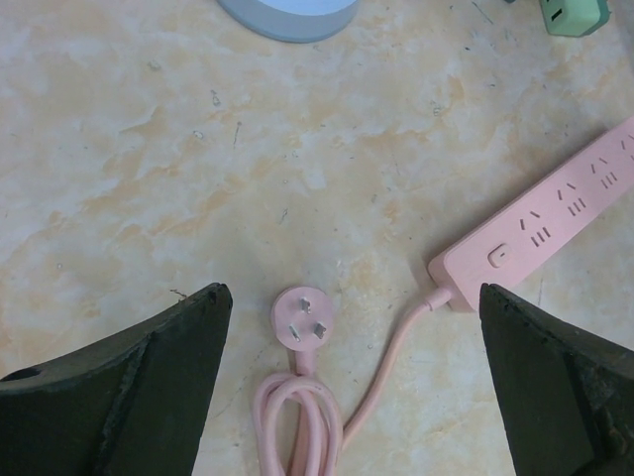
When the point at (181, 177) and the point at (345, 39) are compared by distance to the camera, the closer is the point at (181, 177).
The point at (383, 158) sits 11 inches from the camera.
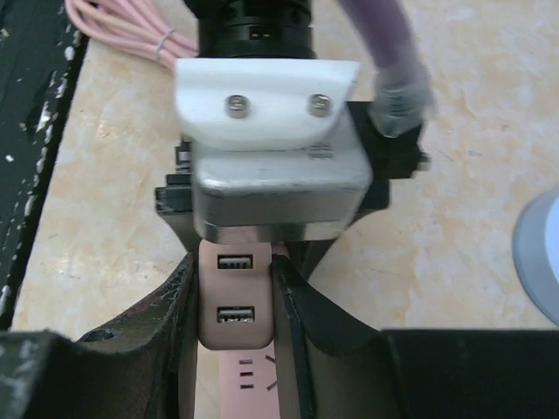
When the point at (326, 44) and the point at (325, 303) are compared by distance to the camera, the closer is the point at (325, 303).
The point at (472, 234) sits 11 inches from the camera.
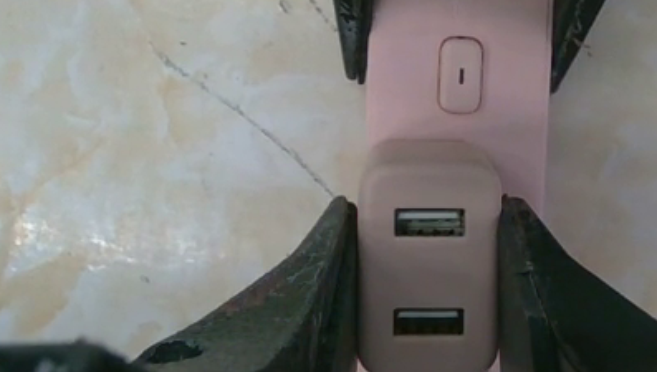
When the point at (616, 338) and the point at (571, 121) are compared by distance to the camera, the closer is the point at (616, 338).
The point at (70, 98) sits 8 inches from the camera.
